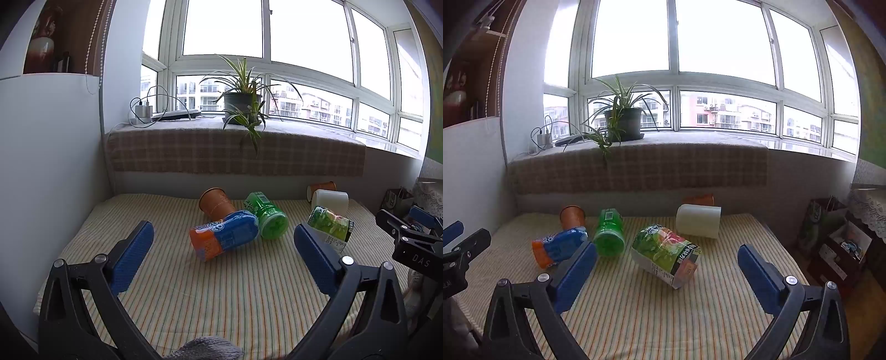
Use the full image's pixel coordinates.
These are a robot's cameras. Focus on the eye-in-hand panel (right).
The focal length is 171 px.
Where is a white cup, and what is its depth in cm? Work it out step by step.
Position in the image: (699, 219)
Edge pixels: (675, 219), (719, 223)
Apparent size = sqrt((719 - 675)**2 + (223 - 219)**2) = 44 px
True size ~ 9.7 cm
Distance from the camera = focal length * true size / apparent size = 171 * 9.7 / 44 = 37.7 cm
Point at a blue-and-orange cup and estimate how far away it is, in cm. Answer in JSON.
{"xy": [559, 248], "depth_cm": 26.8}
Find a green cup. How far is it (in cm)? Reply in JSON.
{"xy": [609, 232], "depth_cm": 30.4}
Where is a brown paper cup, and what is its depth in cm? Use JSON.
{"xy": [572, 217], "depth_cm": 35.5}
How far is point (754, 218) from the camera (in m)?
0.439
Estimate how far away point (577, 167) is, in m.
0.462
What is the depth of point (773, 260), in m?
0.286
